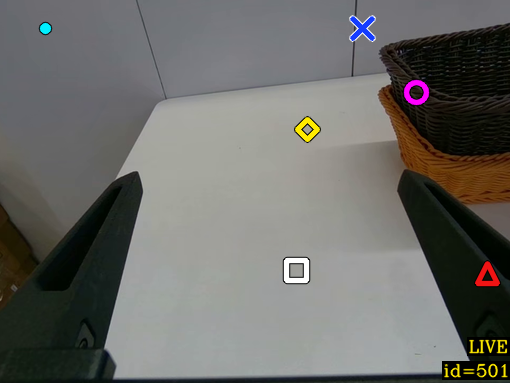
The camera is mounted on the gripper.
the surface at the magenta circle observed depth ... 34.3 centimeters.
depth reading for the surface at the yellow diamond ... 56.5 centimeters.
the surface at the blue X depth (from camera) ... 64.9 centimeters.
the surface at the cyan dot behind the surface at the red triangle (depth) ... 55.6 centimeters.
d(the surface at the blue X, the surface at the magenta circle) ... 37.2 centimeters.
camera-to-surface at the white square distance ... 35.5 centimeters.
